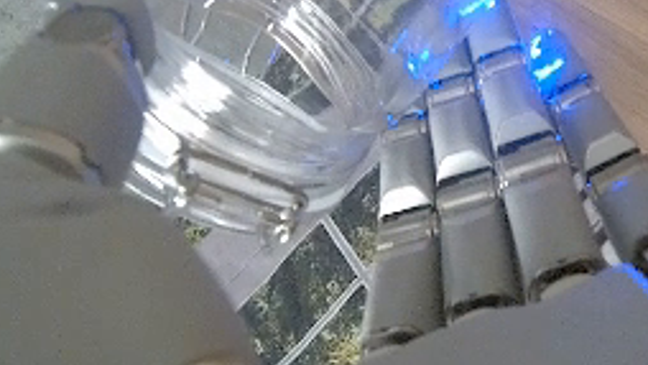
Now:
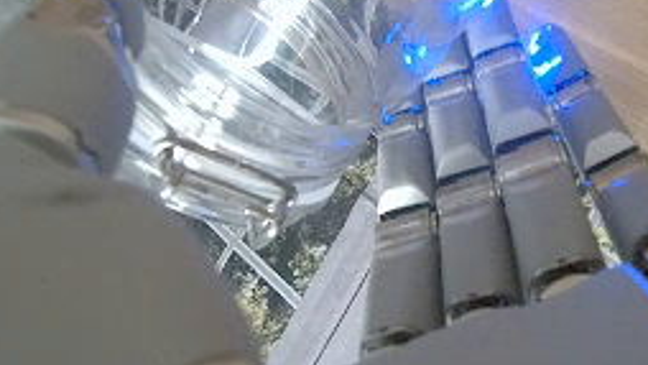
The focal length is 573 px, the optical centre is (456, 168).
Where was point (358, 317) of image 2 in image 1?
out of view
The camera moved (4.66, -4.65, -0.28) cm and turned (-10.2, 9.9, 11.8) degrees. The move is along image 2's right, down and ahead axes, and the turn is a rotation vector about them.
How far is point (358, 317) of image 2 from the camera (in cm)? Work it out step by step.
In image 1: out of view, so can't triangulate
Estimated depth ≈ 55.5 cm
